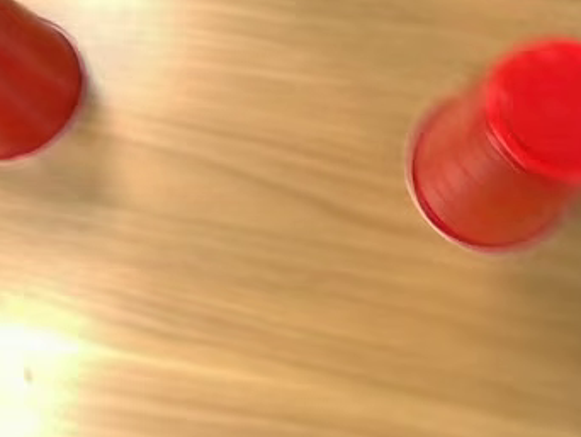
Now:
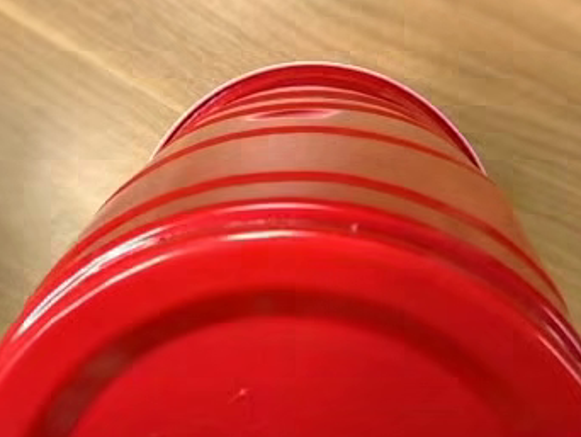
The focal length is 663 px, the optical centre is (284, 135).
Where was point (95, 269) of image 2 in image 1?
moved
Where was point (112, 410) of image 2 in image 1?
moved
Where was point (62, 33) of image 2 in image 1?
out of view
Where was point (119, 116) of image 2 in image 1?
out of view
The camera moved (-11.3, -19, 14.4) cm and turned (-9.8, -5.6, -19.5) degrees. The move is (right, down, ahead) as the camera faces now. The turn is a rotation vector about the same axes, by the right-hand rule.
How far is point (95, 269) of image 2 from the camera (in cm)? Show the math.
Match in image 1: it moved, so can't triangulate
Depth ≈ 5.9 cm
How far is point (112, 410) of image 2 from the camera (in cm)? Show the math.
Match in image 1: it moved, so can't triangulate
Depth ≈ 6.0 cm
